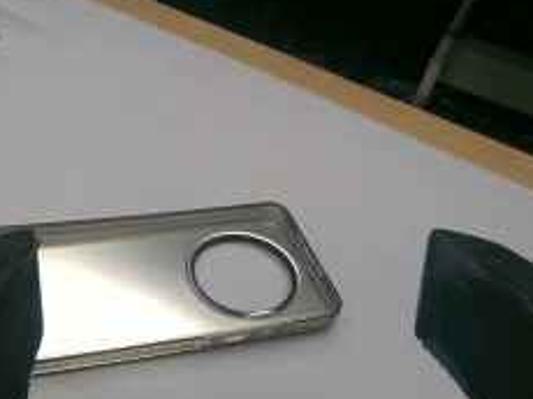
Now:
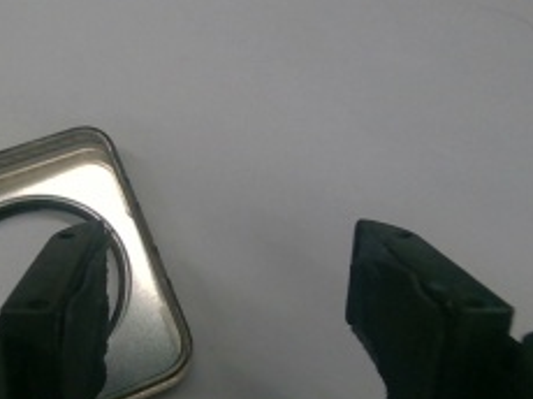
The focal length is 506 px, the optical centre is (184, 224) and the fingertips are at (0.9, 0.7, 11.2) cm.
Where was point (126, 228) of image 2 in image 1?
[293, 255]
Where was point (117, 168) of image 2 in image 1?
[290, 225]
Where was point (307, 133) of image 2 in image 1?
[389, 230]
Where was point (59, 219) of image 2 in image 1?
[255, 246]
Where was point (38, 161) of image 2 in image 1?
[243, 215]
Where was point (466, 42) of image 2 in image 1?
[476, 203]
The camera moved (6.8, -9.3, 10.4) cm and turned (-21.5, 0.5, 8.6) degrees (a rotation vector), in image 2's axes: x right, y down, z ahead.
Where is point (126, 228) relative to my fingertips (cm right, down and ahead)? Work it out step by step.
In image 1: (293, 255)
Lens distortion: small
Without the rotation = (293, 255) rotated by (21.5, -0.5, -8.6) degrees = (283, 43)
Shift in y = 43 - 228 = -185 px
Pixels from centre = 43 - 224 = -181 px
Depth = (focal length * move down - pixels from centre * move ahead) / shift = (506 * (-9.3) - (-181) * 10.4) / (-185) = (-4705.8 - (-1882.4)) / (-185) = -2823.4 / (-185) = 15.3 cm
Right of the camera = (x - centre x) * depth / focal length = (126 - 184) * 15.3 / 506 = -1.8 cm
Down from the camera = (y - centre y) * depth / focal length = (228 - 224) * 15.3 / 506 = 0.1 cm
From the fingertips = (right, down, depth) - fingertips = (-1.8, 0.1, 15.3) - (0.9, 0.7, 11.2) = (-2.7, -0.6, 4.1) cm
Between the fingers? no
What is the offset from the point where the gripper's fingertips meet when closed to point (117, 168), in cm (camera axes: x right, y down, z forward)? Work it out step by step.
In image 1: (290, 225)
Lens distortion: small
Without the rotation = (290, 225) rotated by (21.5, -0.5, -8.6) degrees = (277, 9)
Shift in x = 277 - 117 = 160 px
Pixels from centre = 277 - 184 = 93 px
Depth = (focal length * move right - pixels from centre * move ahead) / shift = (506 * 6.8 - 93 * 10.4) / 160 = (3440.8 - 967.2) / 160 = 2473.6 / 160 = 15.5 cm
Right of the camera = (x - centre x) * depth / focal length = (117 - 184) * 15.5 / 506 = -2.1 cm
Down from the camera = (y - centre y) * depth / focal length = (168 - 224) * 15.5 / 506 = -1.7 cm
From the fingertips = (right, down, depth) - fingertips = (-2.1, -1.7, 15.5) - (0.9, 0.7, 11.2) = (-3.0, -2.4, 4.3) cm
Between the fingers? no
